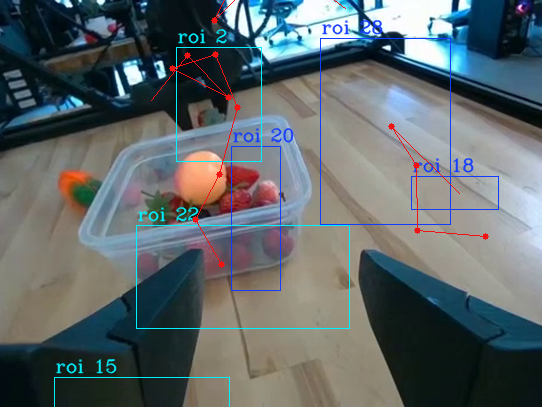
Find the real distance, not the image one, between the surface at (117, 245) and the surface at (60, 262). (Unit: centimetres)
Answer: 15.3 cm.
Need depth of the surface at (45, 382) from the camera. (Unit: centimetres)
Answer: 3.5 cm.
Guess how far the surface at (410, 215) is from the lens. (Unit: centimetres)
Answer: 31.7 cm.
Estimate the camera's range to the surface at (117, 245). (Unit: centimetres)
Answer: 23.5 cm.
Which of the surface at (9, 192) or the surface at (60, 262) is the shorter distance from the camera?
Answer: The surface at (60, 262).
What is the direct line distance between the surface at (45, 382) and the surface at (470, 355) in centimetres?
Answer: 6.3 cm.
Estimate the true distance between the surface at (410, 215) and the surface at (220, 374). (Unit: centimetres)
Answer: 20.0 cm.
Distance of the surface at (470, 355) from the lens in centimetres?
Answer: 6.3 cm.
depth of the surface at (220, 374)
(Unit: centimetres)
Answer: 22.2 cm.
